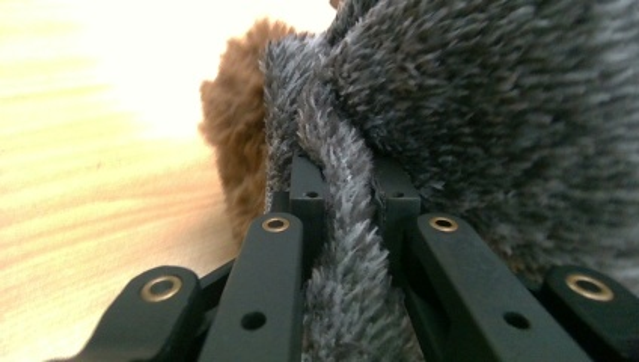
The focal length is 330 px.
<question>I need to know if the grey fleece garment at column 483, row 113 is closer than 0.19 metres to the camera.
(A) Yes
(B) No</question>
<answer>A</answer>
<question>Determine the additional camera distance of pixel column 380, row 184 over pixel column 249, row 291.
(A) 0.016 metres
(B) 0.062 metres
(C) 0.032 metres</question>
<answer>C</answer>
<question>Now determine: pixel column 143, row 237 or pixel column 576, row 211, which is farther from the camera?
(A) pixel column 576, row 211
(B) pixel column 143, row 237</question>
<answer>B</answer>
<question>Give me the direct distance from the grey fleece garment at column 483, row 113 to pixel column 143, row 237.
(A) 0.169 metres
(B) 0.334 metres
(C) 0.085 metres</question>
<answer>A</answer>
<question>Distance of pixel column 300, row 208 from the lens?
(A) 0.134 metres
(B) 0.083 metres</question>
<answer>B</answer>
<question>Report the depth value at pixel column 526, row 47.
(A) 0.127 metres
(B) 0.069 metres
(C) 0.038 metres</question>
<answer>B</answer>
